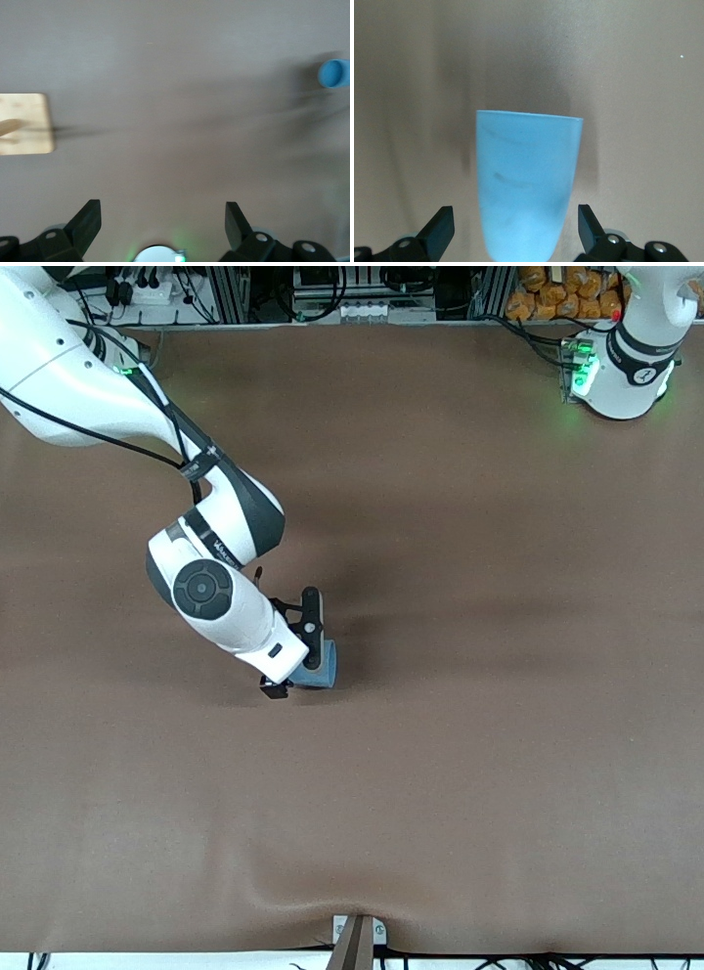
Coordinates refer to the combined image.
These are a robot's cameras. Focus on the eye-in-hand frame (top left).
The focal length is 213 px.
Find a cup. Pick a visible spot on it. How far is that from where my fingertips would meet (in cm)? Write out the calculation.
Where the fingertips would meet: pixel (163, 213), depth ~ 16.4 cm
Cup: pixel (333, 73), depth ~ 60.5 cm
Ahead = object depth - fingertip depth = 60.5 - 16.4 = 44.1 cm
Right of the fingertips ~ 46.3 cm
Down from the fingertips ~ -23.4 cm
Total distance = sqrt(ahead**2 + right**2 + down**2) = sqrt(44.1**2 + 46.3**2 + (-23.4)**2) = 68.1 cm
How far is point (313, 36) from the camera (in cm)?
59.0
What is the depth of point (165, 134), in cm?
61.2
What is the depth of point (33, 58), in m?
0.511
